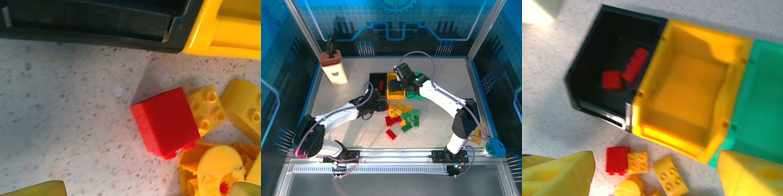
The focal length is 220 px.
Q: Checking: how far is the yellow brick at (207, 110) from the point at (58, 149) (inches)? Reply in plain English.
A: Looks like 4.4 inches.
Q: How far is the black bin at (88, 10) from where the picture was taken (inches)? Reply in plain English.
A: I'd say 5.0 inches.
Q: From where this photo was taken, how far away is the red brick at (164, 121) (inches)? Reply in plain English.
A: Roughly 5.6 inches from the viewpoint.
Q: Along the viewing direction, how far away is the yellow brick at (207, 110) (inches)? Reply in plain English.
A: Depth: 6.4 inches.
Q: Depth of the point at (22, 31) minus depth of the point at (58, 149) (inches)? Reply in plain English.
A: That's about -1.1 inches.
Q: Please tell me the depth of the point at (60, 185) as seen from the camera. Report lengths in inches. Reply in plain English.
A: Its depth is about 3.4 inches.
